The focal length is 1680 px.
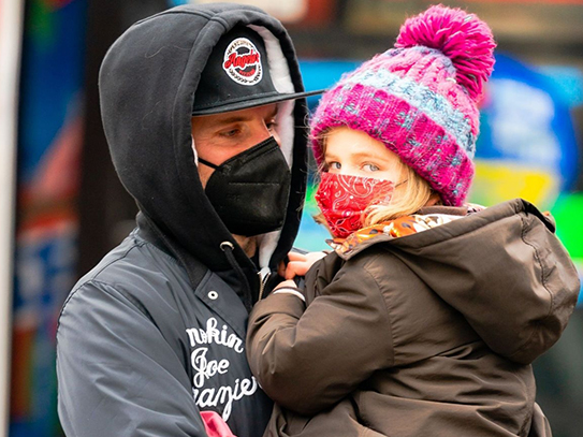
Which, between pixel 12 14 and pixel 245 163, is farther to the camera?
pixel 12 14

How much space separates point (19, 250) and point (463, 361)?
19.8 ft

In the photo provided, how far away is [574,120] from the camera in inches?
379

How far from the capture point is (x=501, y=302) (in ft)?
12.6

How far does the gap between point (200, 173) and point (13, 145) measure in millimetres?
4778

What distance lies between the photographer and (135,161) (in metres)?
4.48

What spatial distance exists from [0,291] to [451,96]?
16.7 feet

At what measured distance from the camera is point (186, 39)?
14.5 ft

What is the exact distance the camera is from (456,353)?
3.98m

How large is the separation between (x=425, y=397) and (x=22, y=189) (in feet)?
20.2

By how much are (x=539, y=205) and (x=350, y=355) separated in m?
5.95

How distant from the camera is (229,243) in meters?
4.48

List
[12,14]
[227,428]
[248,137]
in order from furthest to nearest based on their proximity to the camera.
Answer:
1. [12,14]
2. [248,137]
3. [227,428]

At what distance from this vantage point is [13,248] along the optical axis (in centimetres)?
951

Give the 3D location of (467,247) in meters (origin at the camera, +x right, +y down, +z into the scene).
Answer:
(0.40, 0.07, 3.79)

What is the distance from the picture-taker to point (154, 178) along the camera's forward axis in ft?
14.5

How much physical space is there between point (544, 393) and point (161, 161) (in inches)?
230

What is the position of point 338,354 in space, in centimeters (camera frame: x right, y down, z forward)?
(11, 31, 382)

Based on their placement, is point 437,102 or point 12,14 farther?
point 12,14

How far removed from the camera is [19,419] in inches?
385

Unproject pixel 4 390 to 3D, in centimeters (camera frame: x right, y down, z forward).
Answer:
(-156, 93, 913)

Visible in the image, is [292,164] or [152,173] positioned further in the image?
[292,164]

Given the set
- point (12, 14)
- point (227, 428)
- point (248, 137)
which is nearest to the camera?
point (227, 428)
